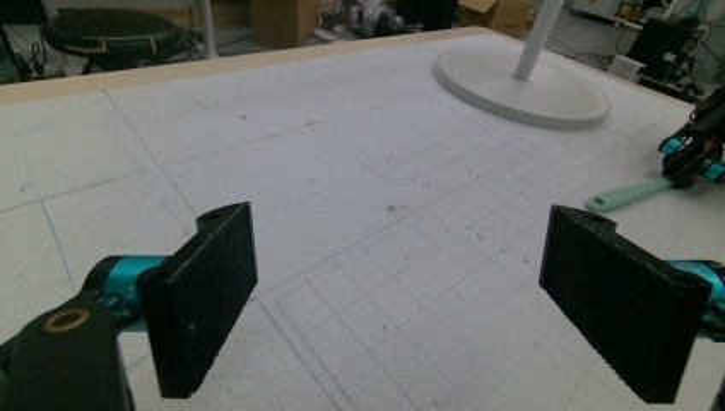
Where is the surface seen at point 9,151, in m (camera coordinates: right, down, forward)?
(-0.227, -0.035, 0.237)

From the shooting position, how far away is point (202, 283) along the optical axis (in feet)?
0.248

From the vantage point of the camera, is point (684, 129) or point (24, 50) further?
point (24, 50)

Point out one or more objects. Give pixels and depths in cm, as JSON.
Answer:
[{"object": "green handle", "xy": [628, 196], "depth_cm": 29.2}]

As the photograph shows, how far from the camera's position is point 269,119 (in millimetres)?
316

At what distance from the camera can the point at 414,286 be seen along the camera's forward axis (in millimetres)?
199

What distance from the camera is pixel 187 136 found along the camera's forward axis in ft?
0.914

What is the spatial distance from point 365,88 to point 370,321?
28.1cm

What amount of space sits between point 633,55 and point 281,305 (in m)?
3.968

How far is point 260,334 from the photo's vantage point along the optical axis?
16.6 centimetres

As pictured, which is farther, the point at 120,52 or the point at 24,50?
the point at 24,50

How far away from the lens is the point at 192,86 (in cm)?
34.2

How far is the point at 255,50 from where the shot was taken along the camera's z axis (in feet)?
7.260

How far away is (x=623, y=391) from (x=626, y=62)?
377.7 cm

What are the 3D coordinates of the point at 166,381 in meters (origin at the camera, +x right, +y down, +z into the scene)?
(-0.037, 0.033, 0.070)

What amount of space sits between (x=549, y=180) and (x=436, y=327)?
0.187 meters

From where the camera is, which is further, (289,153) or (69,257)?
(289,153)

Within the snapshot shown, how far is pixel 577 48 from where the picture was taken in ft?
10.931
